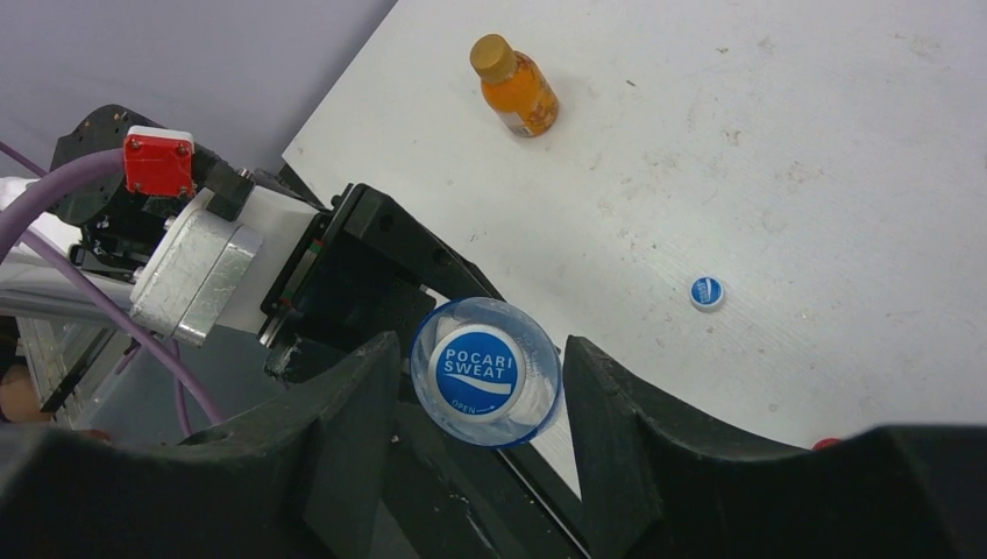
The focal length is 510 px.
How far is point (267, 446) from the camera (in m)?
0.065
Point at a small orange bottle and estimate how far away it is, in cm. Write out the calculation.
Position in the image: (519, 96)
Opposite edges: (489, 105), (535, 65)
Apparent size = sqrt((535 - 489)**2 + (105 - 65)**2) = 61 px
Actual size ~ 6.0 cm
Depth = focal length * actual size / apparent size = 510 * 6.0 / 61 = 50.2 cm
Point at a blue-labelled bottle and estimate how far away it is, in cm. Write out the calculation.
Position in the image: (484, 366)
Opposite edges: (485, 298), (485, 445)
Apparent size = 445 - 298 = 147 px
Actual size ~ 5.9 cm
Depth = focal length * actual size / apparent size = 510 * 5.9 / 147 = 20.5 cm
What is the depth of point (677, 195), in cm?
49.0
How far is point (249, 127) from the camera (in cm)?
73.5
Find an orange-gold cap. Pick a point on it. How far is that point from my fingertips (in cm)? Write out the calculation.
Where the fingertips would meet: at (479, 340), depth ~ 14.9 cm
Orange-gold cap: at (491, 55), depth ~ 47.9 cm
Forward = object depth - fingertip depth = 47.9 - 14.9 = 33.0 cm
Right of the fingertips ~ 0.5 cm
Down from the fingertips ~ -23.1 cm
Total distance = sqrt(forward**2 + right**2 + down**2) = sqrt(33.0**2 + 0.5**2 + (-23.1)**2) = 40.3 cm
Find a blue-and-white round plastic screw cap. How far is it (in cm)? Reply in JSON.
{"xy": [708, 294], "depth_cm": 44.4}
